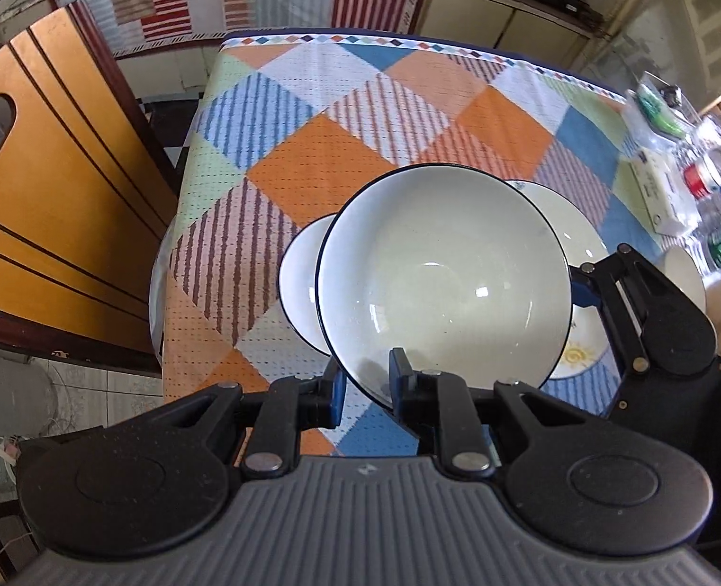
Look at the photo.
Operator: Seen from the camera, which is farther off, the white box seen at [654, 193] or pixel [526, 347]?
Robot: the white box seen at [654, 193]
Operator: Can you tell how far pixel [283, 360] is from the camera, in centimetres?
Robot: 30.1 centimetres
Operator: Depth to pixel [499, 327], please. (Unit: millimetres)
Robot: 167 millimetres
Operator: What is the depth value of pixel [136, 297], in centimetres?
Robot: 50.6 centimetres
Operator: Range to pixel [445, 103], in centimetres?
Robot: 41.8 centimetres
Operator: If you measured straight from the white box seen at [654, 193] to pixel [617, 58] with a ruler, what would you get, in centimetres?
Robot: 124.1 centimetres
